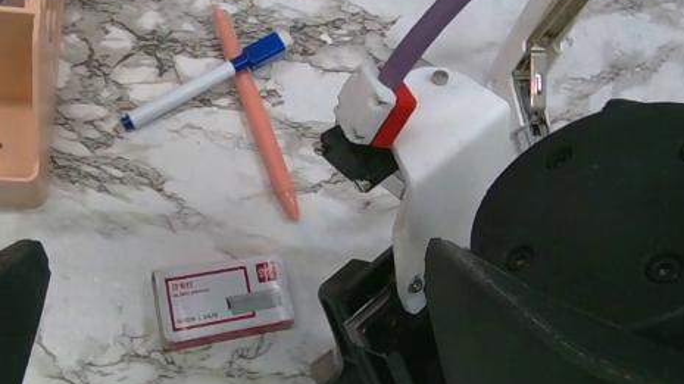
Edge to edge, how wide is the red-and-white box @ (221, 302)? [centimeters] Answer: about 3.9 cm
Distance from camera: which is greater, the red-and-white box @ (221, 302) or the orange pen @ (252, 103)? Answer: the orange pen
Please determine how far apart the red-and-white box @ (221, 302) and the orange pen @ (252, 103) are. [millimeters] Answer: about 118 mm
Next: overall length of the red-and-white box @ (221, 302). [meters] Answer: about 0.067 m
